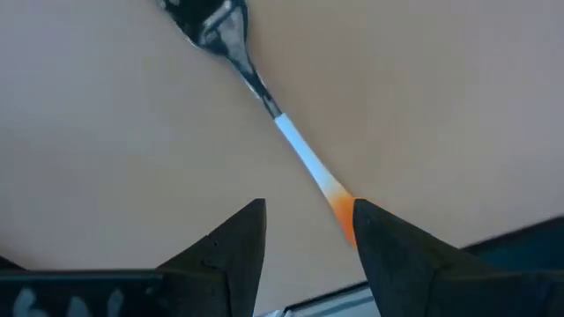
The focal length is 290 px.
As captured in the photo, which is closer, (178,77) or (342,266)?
(178,77)

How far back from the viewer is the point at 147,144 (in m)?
0.14

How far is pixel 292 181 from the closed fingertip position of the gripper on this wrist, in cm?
6.8

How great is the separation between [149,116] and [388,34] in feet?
0.39

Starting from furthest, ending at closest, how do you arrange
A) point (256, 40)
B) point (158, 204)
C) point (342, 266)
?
1. point (342, 266)
2. point (158, 204)
3. point (256, 40)

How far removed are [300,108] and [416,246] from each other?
9.6cm

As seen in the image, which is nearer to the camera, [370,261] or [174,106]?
[370,261]

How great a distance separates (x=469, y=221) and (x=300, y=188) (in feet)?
0.54

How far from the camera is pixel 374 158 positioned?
7.01 inches

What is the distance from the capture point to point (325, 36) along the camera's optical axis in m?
0.13

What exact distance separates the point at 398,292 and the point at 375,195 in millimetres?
134

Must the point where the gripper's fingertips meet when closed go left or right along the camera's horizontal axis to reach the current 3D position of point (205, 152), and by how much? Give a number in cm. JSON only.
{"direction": "left", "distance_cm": 5.2}

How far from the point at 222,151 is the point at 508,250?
259 mm

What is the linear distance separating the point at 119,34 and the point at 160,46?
0.02m

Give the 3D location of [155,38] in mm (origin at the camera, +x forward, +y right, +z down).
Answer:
(116, -53, -51)

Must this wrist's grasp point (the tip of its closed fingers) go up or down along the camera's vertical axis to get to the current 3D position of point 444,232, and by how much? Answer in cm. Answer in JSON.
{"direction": "down", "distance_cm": 4.3}

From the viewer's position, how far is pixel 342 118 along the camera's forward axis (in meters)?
0.16

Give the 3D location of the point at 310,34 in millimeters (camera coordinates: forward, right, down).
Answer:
(126, 12, -56)

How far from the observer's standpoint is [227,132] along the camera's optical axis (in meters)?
0.15

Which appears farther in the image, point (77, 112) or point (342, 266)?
point (342, 266)

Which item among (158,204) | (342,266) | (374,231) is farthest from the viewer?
(342,266)

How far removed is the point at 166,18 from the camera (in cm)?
11.3

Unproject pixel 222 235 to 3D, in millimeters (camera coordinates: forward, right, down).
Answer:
(72, -16, 19)

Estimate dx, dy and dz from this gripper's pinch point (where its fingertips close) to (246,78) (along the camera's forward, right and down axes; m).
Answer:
(0.018, -0.027, -0.056)

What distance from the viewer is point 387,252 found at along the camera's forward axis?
7.6 centimetres

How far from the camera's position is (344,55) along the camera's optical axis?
5.29 inches

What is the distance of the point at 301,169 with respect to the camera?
17.2cm
